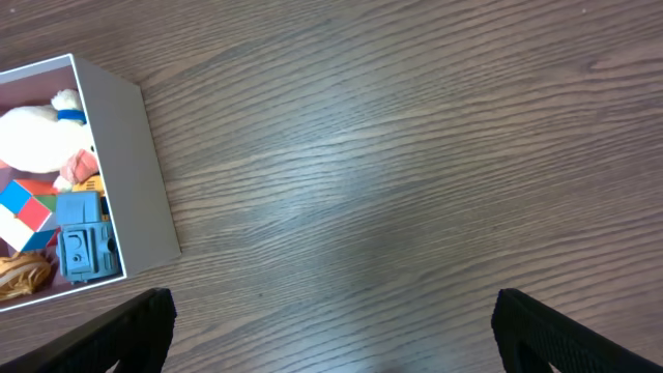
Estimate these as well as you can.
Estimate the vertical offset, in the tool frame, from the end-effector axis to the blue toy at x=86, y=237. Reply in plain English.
The up/down move of the end effector in its own frame that lines it up with the blue toy at x=86, y=237 is 9.3 cm down.
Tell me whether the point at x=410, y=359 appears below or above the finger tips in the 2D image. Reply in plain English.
In the 2D image, the point at x=410, y=359 is below the finger tips.
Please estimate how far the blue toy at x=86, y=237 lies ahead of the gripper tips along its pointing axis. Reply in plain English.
Ignoring sideways offset, the blue toy at x=86, y=237 is ahead of the fingertips along the approach axis by 17.5 cm.
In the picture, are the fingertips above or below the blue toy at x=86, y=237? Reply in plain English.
The fingertips appear below the blue toy at x=86, y=237 in the picture.
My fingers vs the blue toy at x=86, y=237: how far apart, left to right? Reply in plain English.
For the fingers to line up with the blue toy at x=86, y=237, the hand should shift 21.5 cm left.
